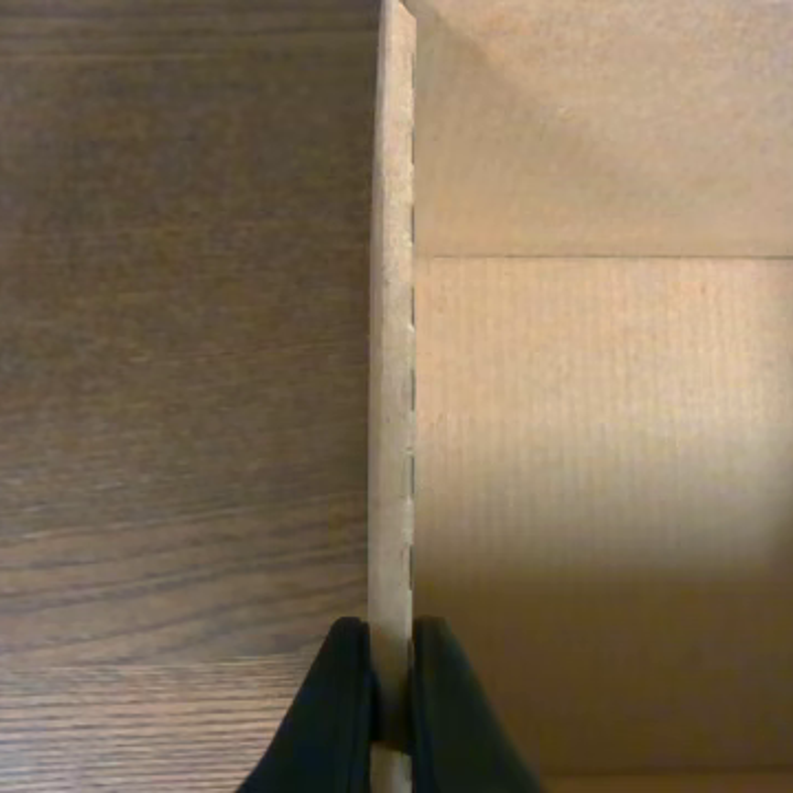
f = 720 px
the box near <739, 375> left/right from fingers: right: 94 mm
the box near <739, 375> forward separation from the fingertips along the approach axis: 109 mm
